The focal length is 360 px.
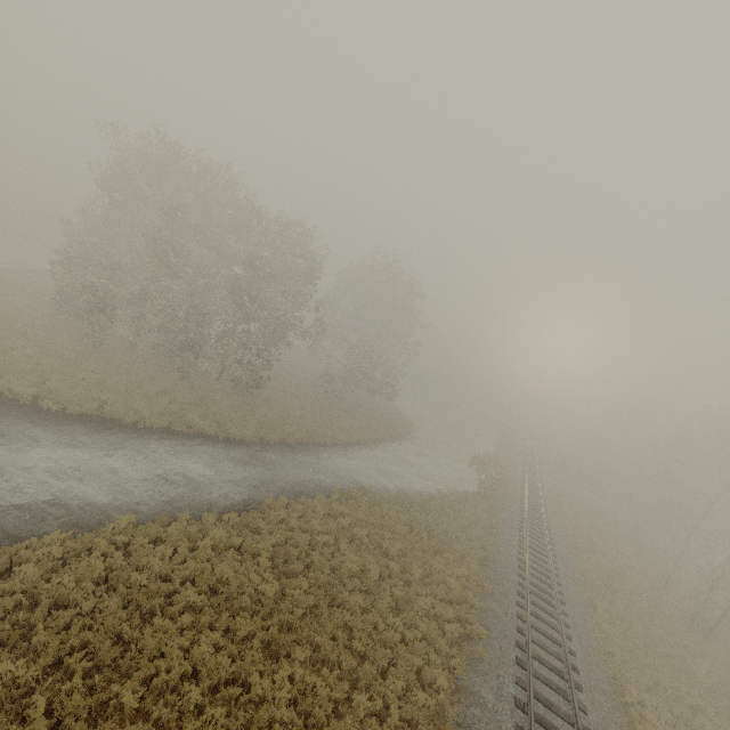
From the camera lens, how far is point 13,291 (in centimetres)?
3145

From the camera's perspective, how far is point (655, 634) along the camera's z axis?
20781 mm

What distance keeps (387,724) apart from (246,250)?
2786cm

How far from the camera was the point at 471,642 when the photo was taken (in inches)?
551

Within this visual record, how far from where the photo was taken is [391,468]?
30078 millimetres

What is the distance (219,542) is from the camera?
45.3 ft

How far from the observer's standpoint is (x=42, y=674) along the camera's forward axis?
813 centimetres

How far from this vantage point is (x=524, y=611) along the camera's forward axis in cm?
1689

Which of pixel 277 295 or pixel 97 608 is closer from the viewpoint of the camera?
pixel 97 608

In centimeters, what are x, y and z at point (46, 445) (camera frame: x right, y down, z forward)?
(-1350, 341, 1546)

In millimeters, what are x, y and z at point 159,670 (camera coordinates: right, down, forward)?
(-5081, 7530, 9008)

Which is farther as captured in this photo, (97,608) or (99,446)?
(99,446)

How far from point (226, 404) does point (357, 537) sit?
1490cm

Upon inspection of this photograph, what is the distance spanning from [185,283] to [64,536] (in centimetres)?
2066

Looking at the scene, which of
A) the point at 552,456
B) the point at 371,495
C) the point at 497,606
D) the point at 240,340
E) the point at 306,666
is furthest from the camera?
the point at 552,456

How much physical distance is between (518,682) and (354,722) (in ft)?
21.2

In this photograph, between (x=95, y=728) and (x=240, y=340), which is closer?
(x=95, y=728)

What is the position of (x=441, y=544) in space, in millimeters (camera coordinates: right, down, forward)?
(4196, 9790, 19891)

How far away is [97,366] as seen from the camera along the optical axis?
23688mm

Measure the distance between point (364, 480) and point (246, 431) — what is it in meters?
8.64

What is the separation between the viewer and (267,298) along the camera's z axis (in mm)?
28328

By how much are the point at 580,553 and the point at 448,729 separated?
23.5m

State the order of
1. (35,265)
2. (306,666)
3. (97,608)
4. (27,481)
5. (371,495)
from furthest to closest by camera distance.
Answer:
1. (35,265)
2. (371,495)
3. (27,481)
4. (306,666)
5. (97,608)
